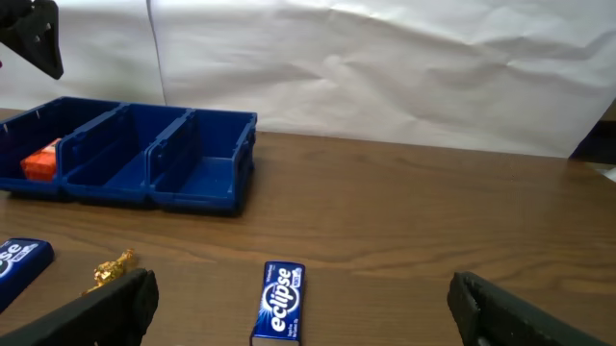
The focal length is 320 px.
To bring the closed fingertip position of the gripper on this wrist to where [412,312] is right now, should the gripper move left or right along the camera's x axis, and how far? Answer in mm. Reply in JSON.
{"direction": "right", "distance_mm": 97}

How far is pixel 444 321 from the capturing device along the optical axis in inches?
11.13

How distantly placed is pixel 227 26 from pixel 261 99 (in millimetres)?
130

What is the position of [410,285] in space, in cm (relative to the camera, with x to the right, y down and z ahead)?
(10.5, 11.1, 31.6)

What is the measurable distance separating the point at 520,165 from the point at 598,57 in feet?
0.678

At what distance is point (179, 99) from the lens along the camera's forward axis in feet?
1.902

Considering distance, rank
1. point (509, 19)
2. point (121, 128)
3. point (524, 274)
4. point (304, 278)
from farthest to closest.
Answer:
point (509, 19) > point (121, 128) > point (524, 274) > point (304, 278)

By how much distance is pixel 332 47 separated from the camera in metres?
0.521

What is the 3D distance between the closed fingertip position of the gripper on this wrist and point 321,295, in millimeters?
215

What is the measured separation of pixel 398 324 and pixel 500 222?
0.242 metres

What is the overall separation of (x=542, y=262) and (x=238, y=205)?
0.362 meters

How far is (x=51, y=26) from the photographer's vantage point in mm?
326

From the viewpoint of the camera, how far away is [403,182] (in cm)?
49.4

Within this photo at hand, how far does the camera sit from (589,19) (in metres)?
0.490

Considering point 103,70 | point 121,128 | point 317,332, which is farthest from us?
point 103,70

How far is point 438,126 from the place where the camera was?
0.594m

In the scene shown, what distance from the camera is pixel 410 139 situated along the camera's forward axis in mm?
610

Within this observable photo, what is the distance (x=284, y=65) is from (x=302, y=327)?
420 mm

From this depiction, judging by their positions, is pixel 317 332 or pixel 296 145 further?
pixel 296 145

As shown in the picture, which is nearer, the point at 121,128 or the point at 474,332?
the point at 474,332

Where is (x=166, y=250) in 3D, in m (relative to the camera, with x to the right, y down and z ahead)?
(-0.147, 0.078, 0.330)

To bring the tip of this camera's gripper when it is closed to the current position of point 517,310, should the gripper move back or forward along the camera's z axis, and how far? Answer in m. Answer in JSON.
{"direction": "back", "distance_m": 0.028}

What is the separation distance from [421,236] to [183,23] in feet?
1.596

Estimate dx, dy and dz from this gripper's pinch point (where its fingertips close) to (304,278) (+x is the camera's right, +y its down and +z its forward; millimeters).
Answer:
(-2, 71, 213)

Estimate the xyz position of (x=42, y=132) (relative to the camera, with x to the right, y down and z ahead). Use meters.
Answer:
(-0.358, -0.060, 0.425)

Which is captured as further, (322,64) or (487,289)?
(322,64)

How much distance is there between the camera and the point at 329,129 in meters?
0.601
